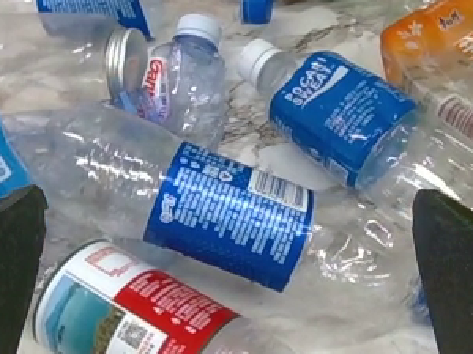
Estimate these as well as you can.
Prompt: What does the label at 224,213 measure across? Give it in centimetres. Use a full sentence.
Response: The width across the label at 224,213 works out to 5 cm.

Prompt: how long the label at 224,213 in real life
Give it in centimetres. Use a full sentence.
Response: Measured end to end, the label at 224,213 is approximately 7 cm.

Prompt: Which lies at a shorter distance from the camera: the label at 224,213 or the blue-labelled bottle at 357,125? Use a full sentence.
Response: Of the blue-labelled bottle at 357,125 and the label at 224,213, the one nearer the lens is the label.

